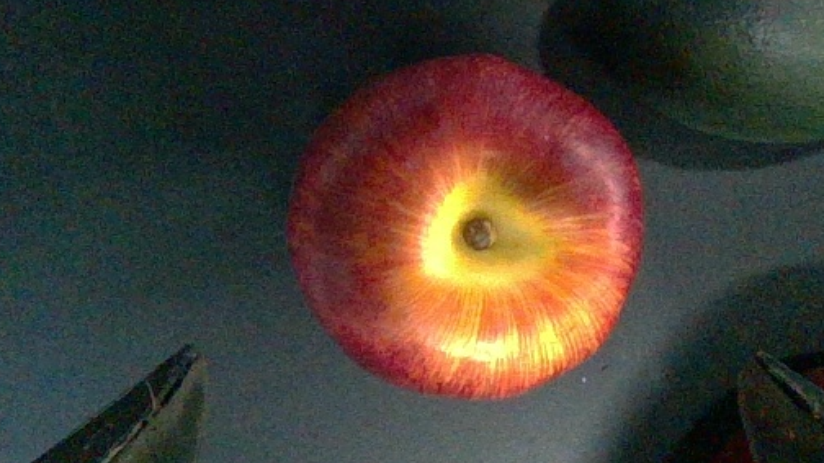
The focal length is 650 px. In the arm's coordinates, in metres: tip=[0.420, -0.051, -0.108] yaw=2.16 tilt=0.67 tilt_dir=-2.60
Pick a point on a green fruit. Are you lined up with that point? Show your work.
Green fruit: pixel (770, 17)
Spot straight below the gripper: (451, 363)
Offset right in the image ≈ 0.074 m
Offset up in the image ≈ 0.079 m
Image right, in the arm's axes = (cos(yaw), sin(yaw)) = (cos(2.16), sin(2.16)) = (-0.556, 0.831)
Image up, in the arm's axes = (-sin(yaw), cos(yaw)) = (-0.831, -0.556)
Move = offset right × image right + offset up × image up = 0.074 × (-0.556, 0.831) + 0.079 × (-0.831, -0.556) = (-0.107, 0.018) m
Goal = tip + move = (0.420, -0.051) + (-0.107, 0.018) = (0.313, -0.033) m
Length of the move = √((-0.107)² + 0.018²) = 0.109 m
Lined up (within 0.02 m)? 0.109 ≥ 0.02, so no
